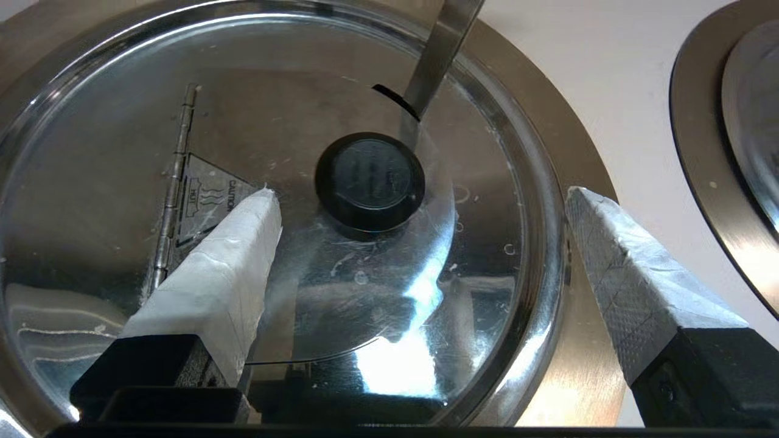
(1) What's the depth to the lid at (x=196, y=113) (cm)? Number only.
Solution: 19.1
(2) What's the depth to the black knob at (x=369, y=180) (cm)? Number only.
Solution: 16.2
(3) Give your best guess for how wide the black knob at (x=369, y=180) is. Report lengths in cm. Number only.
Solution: 4.5
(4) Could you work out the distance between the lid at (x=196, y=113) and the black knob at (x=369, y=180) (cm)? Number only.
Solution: 9.7
